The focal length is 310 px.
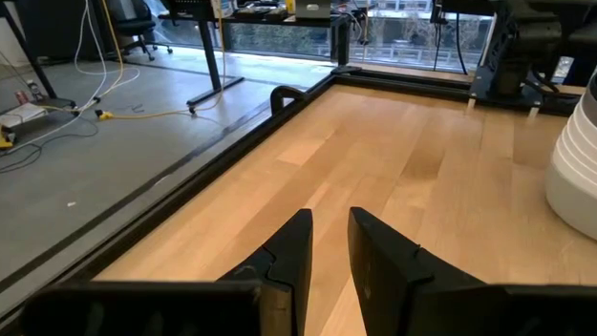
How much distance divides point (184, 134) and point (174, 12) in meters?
0.911

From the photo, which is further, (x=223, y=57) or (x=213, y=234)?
(x=223, y=57)

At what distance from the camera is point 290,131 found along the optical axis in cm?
57.3

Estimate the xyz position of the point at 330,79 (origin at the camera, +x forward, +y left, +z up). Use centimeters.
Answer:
(74.5, -7.8, 21.3)

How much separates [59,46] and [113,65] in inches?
22.84

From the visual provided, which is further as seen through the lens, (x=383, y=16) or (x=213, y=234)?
(x=383, y=16)

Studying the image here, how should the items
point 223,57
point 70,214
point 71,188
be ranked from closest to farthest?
point 70,214 → point 71,188 → point 223,57

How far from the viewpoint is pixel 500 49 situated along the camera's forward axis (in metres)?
0.570

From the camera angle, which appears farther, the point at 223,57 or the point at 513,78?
the point at 223,57

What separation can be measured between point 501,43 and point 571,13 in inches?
15.76

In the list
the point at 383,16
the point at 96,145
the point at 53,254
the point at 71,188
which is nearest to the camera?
the point at 53,254

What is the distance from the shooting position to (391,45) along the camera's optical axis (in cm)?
308.5

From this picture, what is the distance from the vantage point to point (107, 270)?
0.330 meters

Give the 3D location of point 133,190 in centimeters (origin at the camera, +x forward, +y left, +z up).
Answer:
(189.1, 100.9, -13.7)

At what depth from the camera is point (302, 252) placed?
0.072m

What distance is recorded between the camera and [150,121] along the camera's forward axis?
8.843ft

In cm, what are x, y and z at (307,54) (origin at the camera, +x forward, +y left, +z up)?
(362.5, -10.2, 132.5)

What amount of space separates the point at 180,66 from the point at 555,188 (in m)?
4.271

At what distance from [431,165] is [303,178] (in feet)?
0.635

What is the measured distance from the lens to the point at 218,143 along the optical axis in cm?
231.7

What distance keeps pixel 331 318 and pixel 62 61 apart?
5301mm

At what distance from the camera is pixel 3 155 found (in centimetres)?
235.0

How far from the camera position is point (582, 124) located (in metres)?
0.317
